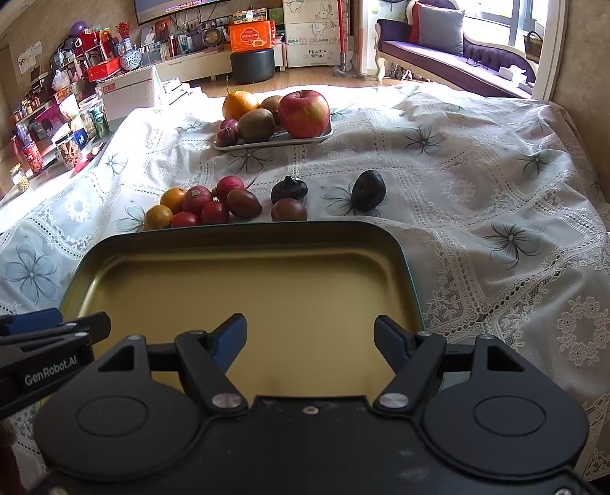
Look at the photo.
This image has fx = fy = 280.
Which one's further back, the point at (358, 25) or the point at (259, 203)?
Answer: the point at (358, 25)
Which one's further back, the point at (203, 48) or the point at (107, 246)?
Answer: the point at (203, 48)
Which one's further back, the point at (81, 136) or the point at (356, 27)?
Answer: the point at (356, 27)
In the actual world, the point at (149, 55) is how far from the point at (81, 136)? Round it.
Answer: 2.5 metres
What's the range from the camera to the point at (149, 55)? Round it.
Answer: 2.3 metres
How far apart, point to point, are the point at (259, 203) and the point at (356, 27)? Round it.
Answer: 2.8 metres
